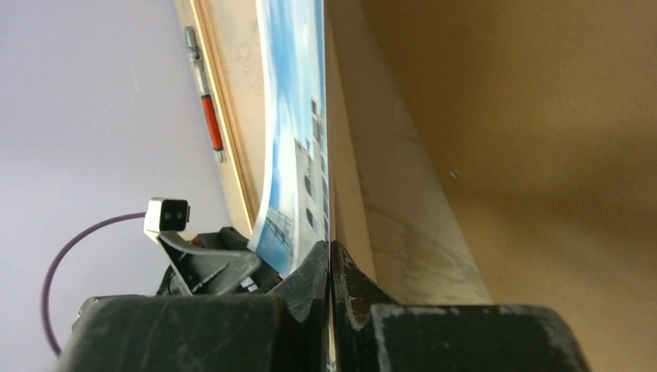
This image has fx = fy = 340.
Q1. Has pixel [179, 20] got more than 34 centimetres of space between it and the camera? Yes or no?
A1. yes

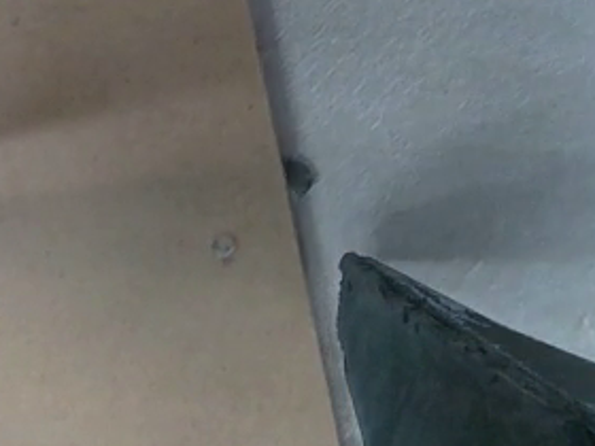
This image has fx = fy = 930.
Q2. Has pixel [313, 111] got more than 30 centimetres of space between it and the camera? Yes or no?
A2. no

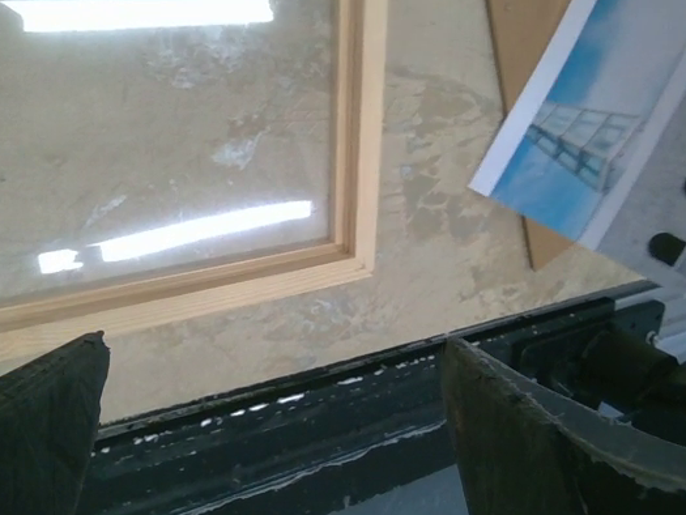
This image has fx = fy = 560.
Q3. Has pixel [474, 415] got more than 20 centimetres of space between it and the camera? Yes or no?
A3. no

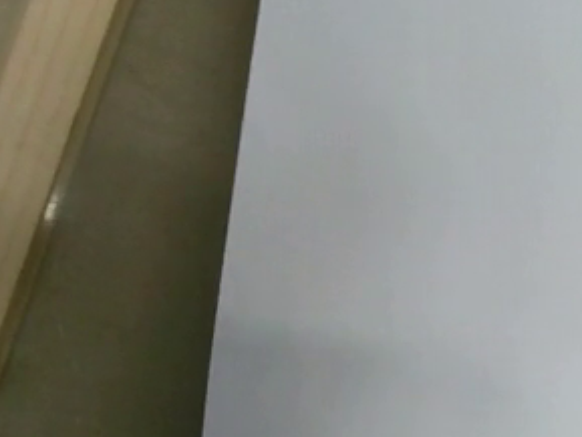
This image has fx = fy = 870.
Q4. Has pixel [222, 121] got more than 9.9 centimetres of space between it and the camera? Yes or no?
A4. yes

